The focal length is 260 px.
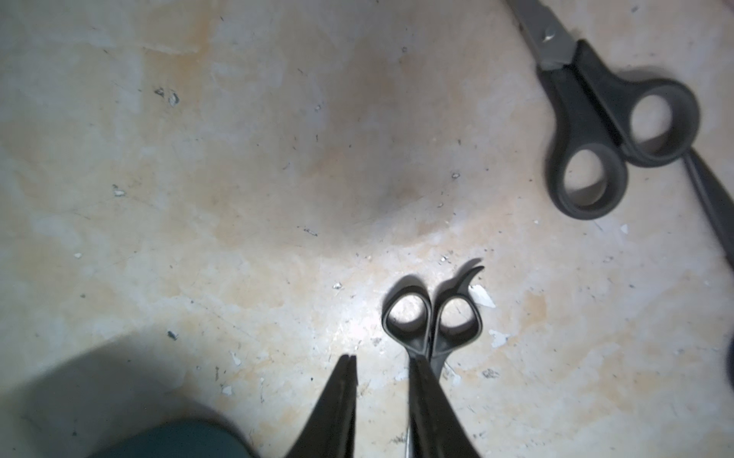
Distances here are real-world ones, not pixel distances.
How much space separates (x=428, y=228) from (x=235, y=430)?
0.179 metres

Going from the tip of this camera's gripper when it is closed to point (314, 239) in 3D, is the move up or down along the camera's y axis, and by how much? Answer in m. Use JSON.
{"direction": "up", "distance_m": 0.044}

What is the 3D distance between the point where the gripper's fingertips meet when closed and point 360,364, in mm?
66

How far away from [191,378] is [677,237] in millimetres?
282

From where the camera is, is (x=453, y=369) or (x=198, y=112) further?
(x=453, y=369)

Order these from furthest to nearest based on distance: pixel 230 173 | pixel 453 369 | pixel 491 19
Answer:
1. pixel 453 369
2. pixel 230 173
3. pixel 491 19

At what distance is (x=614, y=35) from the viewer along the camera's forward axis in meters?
0.108

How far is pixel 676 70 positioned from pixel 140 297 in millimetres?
286

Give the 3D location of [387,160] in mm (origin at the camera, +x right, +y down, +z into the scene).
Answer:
(8, -29, 124)

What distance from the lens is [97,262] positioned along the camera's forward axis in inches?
5.64

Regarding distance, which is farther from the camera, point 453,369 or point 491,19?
point 453,369

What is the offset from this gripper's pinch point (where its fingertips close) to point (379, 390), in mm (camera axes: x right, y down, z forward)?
(4, 44, 63)

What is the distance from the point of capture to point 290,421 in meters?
0.168

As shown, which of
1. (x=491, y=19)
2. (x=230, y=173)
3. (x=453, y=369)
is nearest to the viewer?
(x=491, y=19)

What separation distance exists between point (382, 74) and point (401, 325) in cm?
12.0

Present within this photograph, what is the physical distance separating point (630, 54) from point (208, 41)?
18.3cm

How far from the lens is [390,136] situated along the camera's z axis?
12.1 cm

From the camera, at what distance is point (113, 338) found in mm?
156

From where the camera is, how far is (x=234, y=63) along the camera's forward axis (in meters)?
0.115

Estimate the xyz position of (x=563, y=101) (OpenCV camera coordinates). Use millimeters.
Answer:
(83, -50, 111)

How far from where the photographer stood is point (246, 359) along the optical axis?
0.157 metres

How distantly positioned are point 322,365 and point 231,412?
0.072 m

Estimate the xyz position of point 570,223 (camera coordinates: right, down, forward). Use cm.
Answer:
(9.9, -0.1, 12.9)

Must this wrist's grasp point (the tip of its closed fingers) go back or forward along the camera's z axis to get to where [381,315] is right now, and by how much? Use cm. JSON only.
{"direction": "forward", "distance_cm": 4.8}

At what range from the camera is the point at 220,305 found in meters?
0.148

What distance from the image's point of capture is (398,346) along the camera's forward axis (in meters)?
0.150

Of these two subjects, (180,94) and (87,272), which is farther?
(87,272)
